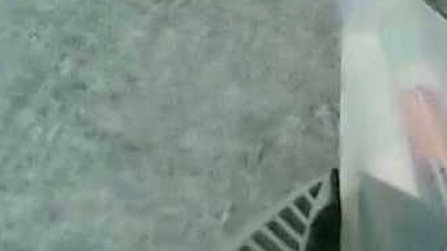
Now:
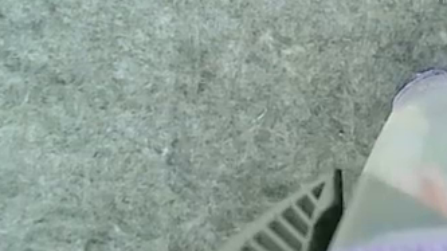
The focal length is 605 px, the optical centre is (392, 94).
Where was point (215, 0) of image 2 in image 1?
[284, 80]
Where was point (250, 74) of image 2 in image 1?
[313, 149]
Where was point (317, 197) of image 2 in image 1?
on the gripper
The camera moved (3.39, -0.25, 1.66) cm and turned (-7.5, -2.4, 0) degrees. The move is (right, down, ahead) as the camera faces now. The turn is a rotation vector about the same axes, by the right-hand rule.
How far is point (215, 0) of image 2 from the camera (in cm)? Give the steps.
Match in image 1: (284, 80)
Lens distortion: small
With the camera's turn undone = (284, 80) rotated by (7.5, 2.4, 0) degrees = (309, 0)
Shift in x = 309 - 215 = 94 px
Pixels from centre = 309 - 392 = -83 px
Depth = (focal length * move right - pixels from centre * move ahead) / shift = (605 * 3.39 - (-83) * 1.66) / 94 = (2050.95 - (-137.78)) / 94 = 2188.73 / 94 = 23.3 cm
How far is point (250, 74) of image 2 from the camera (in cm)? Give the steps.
Match in image 1: (313, 149)
Lens distortion: small
With the camera's turn undone = (313, 149) rotated by (7.5, 2.4, 0) degrees = (339, 70)
Shift in x = 339 - 250 = 89 px
Pixels from centre = 339 - 392 = -53 px
Depth = (focal length * move right - pixels from centre * move ahead) / shift = (605 * 3.39 - (-53) * 1.66) / 89 = (2050.95 - (-87.98)) / 89 = 2138.93 / 89 = 24.0 cm
